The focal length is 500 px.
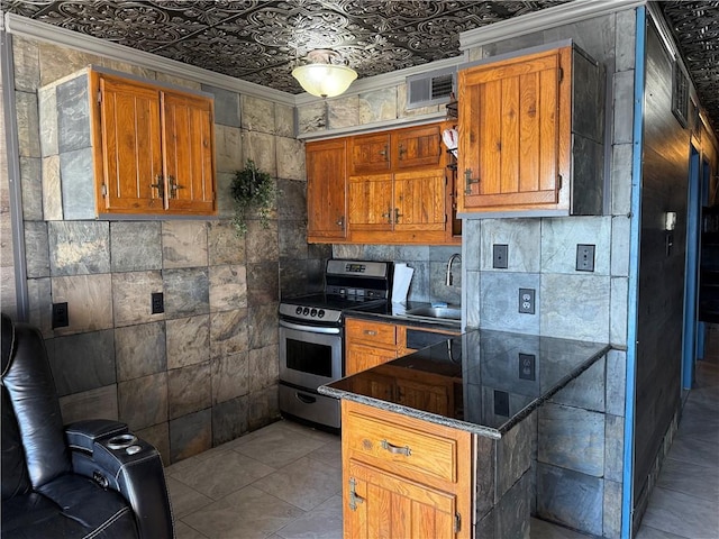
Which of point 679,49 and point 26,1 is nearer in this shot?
point 26,1

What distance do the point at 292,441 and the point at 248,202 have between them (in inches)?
69.6

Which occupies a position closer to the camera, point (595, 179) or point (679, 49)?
point (595, 179)

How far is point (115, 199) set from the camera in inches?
98.2

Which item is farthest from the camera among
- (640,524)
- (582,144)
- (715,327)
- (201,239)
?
(715,327)

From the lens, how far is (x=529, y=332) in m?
2.63

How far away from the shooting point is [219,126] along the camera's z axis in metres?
3.51

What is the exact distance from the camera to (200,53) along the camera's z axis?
119 inches

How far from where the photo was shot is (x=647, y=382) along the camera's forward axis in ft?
8.64

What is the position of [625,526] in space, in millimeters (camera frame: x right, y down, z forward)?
(1285, 1242, 2436)

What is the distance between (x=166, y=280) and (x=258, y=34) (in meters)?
1.60

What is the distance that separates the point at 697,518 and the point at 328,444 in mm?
2223

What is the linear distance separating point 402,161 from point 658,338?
199 centimetres

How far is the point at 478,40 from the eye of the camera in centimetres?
268

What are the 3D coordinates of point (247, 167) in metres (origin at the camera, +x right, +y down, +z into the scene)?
(-0.81, -0.74, 3.66)

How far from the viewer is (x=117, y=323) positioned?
2984mm

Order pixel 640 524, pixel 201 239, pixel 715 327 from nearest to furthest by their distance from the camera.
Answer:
pixel 640 524
pixel 201 239
pixel 715 327

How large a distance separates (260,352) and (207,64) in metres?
2.09

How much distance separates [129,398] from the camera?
3064 mm

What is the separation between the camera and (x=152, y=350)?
318 cm

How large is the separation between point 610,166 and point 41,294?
2939 mm

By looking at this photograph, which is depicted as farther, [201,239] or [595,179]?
[201,239]

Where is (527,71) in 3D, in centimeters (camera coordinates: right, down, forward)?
(72, -84, 214)
